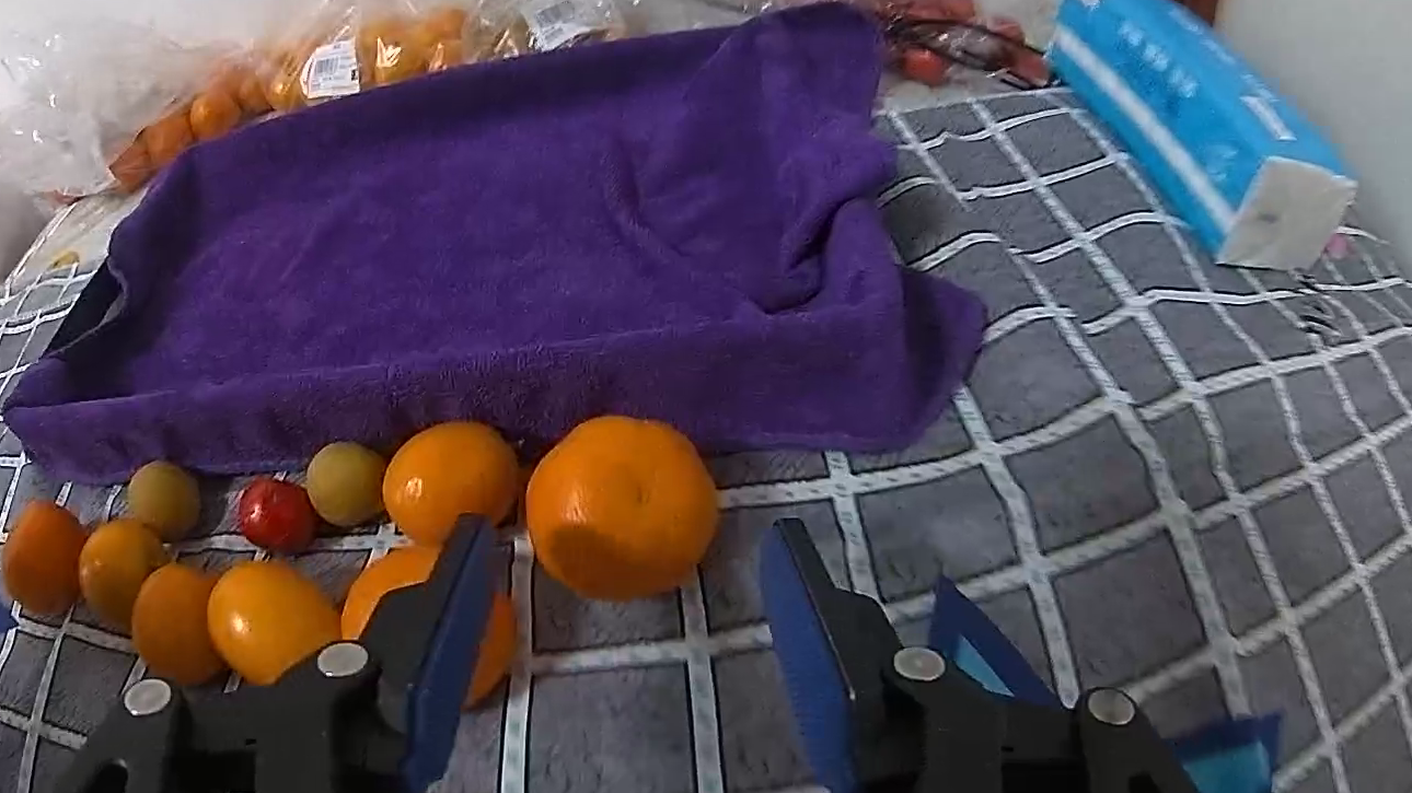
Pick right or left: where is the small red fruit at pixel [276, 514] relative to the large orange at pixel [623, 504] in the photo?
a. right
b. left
b
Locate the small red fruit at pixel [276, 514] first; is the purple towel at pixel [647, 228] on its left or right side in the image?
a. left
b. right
b
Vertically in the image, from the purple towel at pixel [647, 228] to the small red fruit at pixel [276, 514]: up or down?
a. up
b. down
b
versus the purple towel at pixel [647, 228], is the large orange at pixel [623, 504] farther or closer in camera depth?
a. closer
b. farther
a
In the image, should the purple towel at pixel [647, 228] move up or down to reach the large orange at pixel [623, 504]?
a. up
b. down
b
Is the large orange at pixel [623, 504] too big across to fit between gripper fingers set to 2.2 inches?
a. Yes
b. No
b
